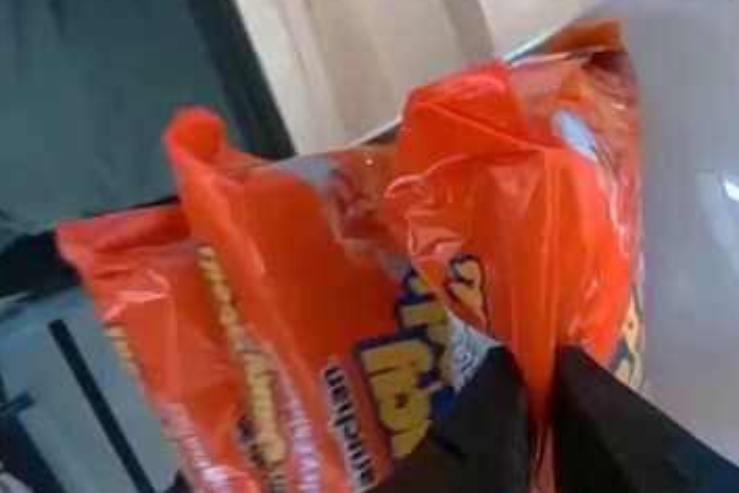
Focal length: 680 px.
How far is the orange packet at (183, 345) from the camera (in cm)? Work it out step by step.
Actual size ≈ 6.8 cm
Edge pixels: (112, 215), (262, 490)
Size in pixels = √((262 − 112)² + (490 − 215)²) = 313 px
Distance = focal length × actual size ÷ size in pixels = 680 × 6.8 ÷ 313 = 14.8 cm
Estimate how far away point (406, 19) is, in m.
0.239
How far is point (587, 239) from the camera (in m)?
0.101
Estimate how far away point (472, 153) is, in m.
0.103
